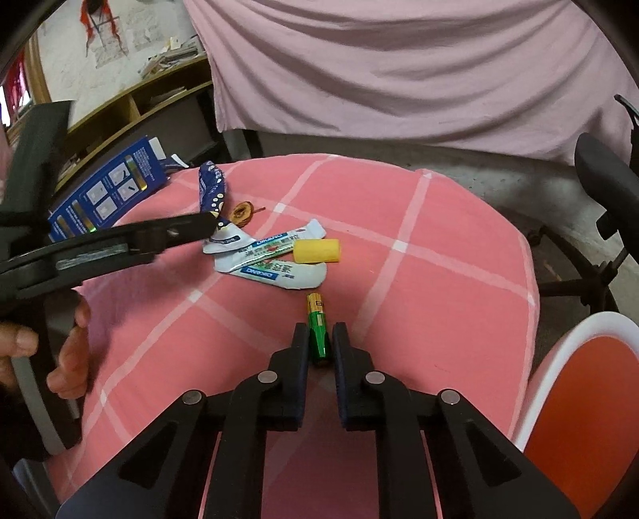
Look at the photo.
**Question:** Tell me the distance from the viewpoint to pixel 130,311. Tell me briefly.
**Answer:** The camera is separated from pixel 130,311 by 14.2 cm.

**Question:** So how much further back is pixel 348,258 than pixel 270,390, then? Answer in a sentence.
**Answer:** The offset in depth of pixel 348,258 relative to pixel 270,390 is 8.6 cm.

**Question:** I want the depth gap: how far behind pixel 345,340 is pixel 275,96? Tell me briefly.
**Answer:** Relative to pixel 345,340, pixel 275,96 is further back by 71.8 cm.

